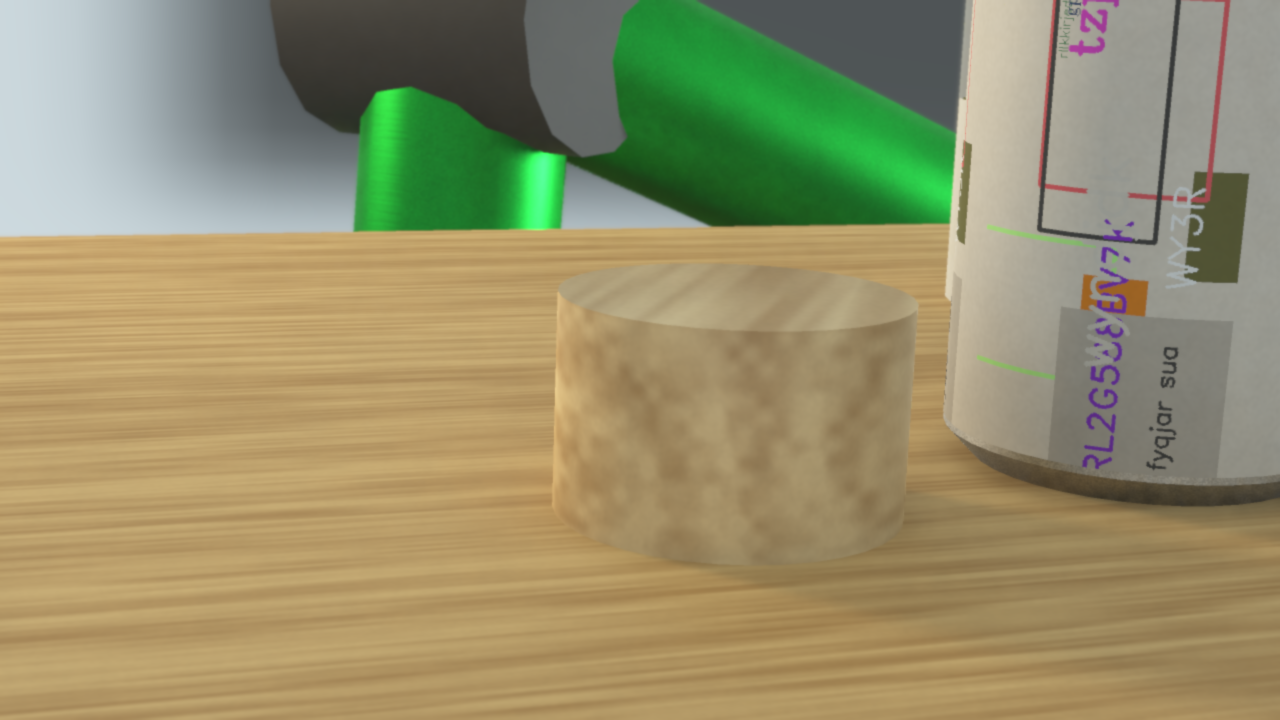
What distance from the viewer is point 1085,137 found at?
0.753 ft

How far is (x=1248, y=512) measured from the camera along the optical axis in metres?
0.237

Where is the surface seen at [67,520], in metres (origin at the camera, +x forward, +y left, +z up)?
(0.217, 0.067, -0.019)

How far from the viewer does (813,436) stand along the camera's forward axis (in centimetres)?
20.8

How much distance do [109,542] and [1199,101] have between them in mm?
137

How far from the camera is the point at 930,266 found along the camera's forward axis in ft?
1.356

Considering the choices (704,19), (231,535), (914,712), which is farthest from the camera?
(704,19)

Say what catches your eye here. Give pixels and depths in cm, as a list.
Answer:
- cylinder (732,411): 20.6 cm

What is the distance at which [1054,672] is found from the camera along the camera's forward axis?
7.17 inches

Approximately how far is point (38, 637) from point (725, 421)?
7.5 centimetres

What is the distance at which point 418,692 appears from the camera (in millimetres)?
172

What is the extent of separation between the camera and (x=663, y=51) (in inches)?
22.15

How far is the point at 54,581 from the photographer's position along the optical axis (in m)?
0.197

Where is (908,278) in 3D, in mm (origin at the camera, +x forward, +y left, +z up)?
(397, -57, 17)

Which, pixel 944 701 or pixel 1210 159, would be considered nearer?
pixel 944 701

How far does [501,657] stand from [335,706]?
19 millimetres

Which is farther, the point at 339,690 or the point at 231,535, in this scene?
the point at 231,535

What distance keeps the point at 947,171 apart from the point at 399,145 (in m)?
0.186
